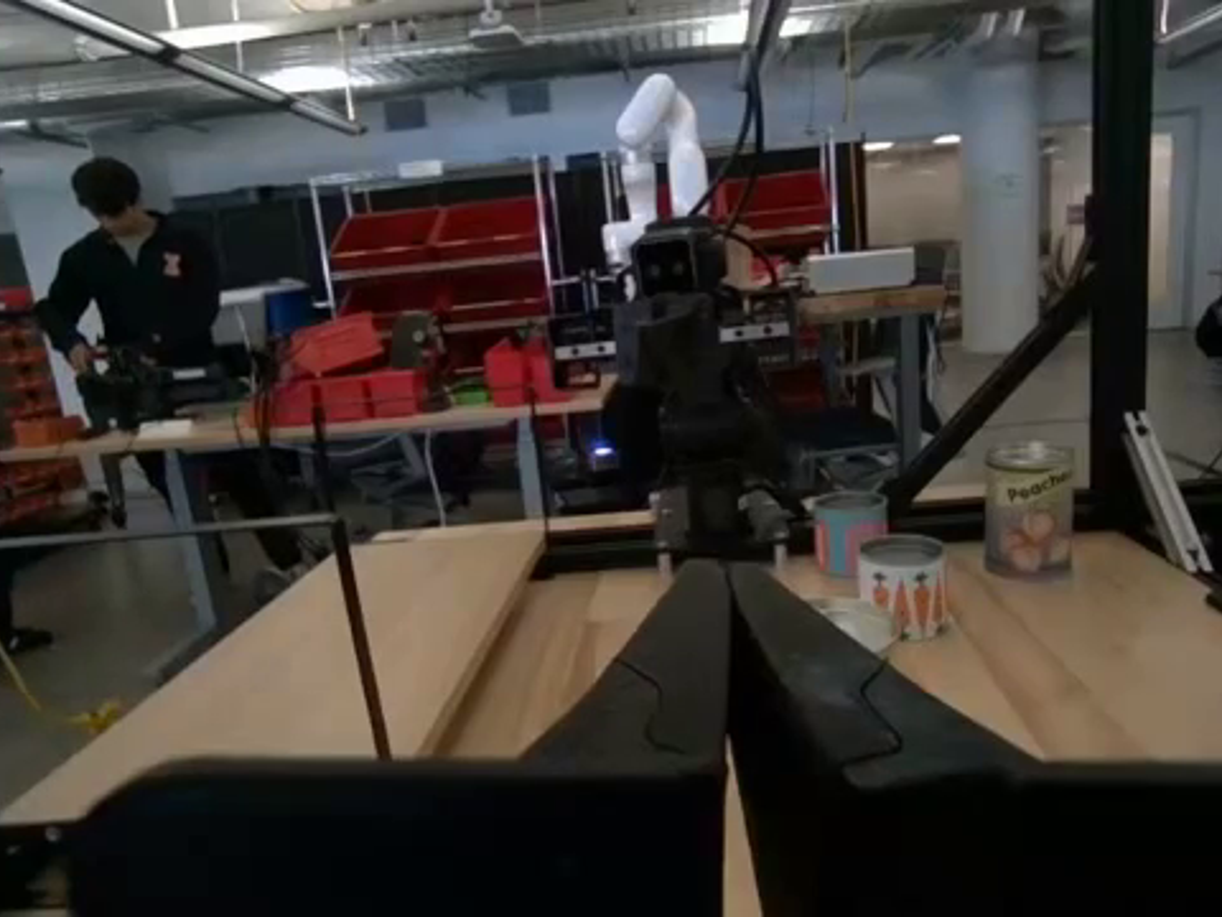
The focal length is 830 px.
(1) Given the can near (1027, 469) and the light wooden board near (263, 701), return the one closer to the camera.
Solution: The light wooden board
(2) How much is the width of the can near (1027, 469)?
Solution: 6.6 cm
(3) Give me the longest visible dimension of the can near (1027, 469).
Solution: 11.0 cm
